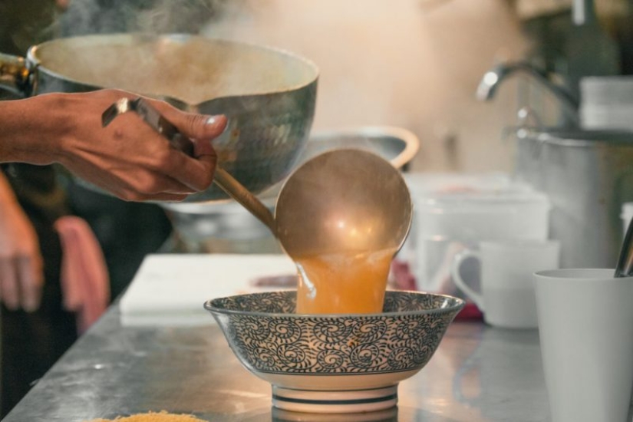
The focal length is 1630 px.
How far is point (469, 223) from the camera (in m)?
1.847
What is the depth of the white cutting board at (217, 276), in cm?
194.7
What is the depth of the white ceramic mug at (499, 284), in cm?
171.0
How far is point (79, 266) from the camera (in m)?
2.731
